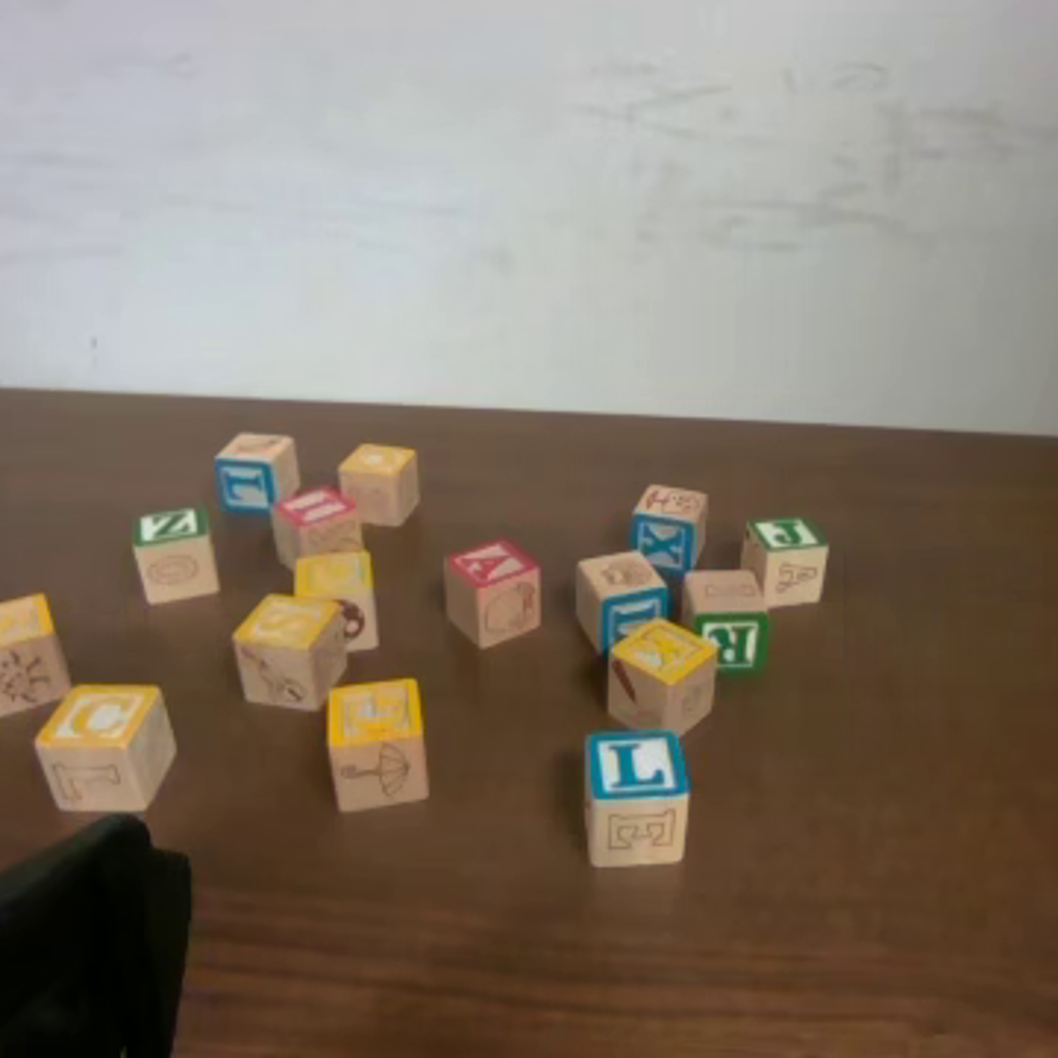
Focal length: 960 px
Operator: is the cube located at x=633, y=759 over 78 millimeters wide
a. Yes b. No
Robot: b. No
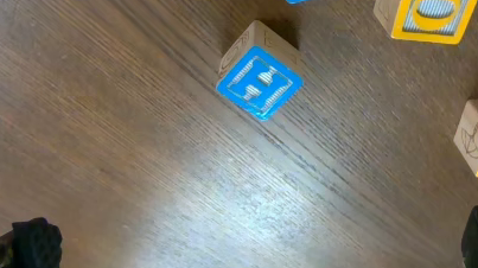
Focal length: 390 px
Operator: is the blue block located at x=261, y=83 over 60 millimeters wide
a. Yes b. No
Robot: b. No
